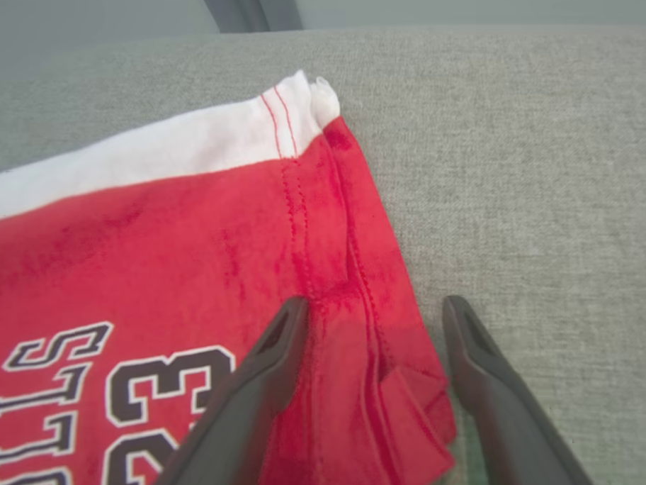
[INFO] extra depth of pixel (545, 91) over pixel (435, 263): 2.3cm
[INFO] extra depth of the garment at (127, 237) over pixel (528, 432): 7.1cm
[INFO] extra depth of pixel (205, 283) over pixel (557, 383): 3.4cm
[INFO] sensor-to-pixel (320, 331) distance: 9.9cm
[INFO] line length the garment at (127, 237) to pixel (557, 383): 14.1cm
